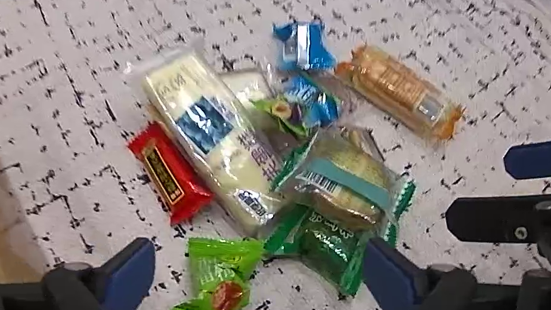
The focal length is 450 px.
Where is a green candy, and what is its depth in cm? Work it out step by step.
Position in the image: (221, 265)
Opposite edges: (190, 273), (248, 288)
Apparent span = √((248 − 190)² + (288 − 273)²) = 60 px
Real span ≈ 3.4 cm
Distance = focal length × real span / apparent span = 450 × 3.4 / 60 = 25.5 cm
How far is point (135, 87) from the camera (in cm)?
33.2
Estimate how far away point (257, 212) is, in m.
0.27
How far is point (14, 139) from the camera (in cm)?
29.8
